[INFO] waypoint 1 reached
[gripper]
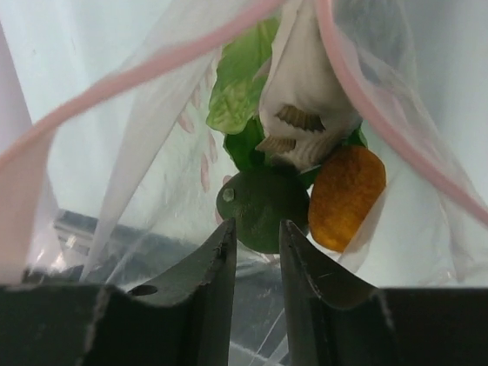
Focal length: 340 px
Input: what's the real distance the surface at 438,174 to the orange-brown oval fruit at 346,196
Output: approx 129 millimetres
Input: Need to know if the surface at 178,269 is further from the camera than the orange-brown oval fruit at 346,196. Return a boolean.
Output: False
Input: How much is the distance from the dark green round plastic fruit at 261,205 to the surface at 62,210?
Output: Somewhere around 744 millimetres.
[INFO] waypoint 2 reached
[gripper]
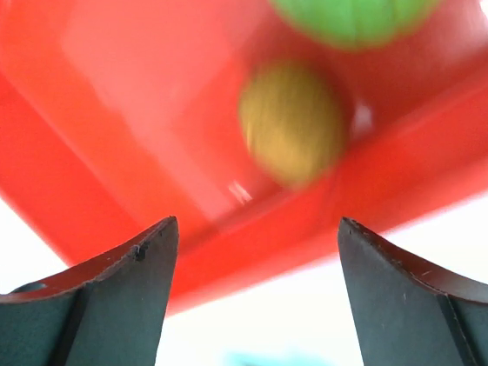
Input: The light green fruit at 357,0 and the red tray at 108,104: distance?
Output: Straight line: 204 millimetres.
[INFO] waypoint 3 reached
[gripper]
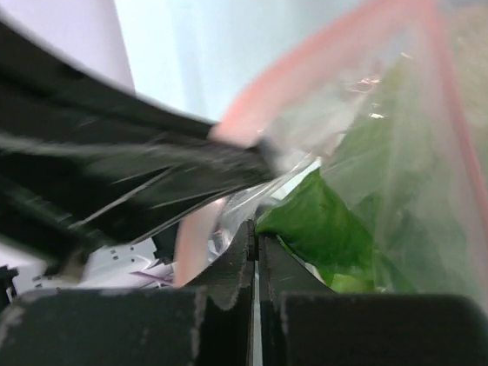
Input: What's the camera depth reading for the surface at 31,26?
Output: Roughly 711 millimetres from the viewpoint.
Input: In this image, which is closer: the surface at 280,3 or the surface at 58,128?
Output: The surface at 58,128 is closest.
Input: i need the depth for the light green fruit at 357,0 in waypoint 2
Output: Roughly 142 millimetres from the viewpoint.
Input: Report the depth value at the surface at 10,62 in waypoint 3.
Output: The camera is 109 millimetres from the surface at 10,62 in waypoint 3.
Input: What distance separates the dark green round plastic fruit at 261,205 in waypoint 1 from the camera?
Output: Close to 197 millimetres.
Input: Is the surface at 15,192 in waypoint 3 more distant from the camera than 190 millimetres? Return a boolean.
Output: False
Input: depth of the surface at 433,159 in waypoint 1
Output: Somewhere near 280 millimetres.
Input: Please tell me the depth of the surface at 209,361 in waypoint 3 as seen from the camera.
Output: I'd say 39 millimetres.
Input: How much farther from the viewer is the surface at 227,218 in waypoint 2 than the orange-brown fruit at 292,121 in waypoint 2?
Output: Approximately 101 millimetres.
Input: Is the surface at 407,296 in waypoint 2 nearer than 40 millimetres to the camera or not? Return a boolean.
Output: False
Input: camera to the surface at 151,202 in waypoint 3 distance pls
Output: That's 154 millimetres.
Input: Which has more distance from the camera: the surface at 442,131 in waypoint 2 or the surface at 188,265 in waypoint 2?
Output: My answer is the surface at 188,265 in waypoint 2.
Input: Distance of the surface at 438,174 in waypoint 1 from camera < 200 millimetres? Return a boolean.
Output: False
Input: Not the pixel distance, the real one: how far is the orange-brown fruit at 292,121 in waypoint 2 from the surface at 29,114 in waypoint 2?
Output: Just about 260 millimetres.
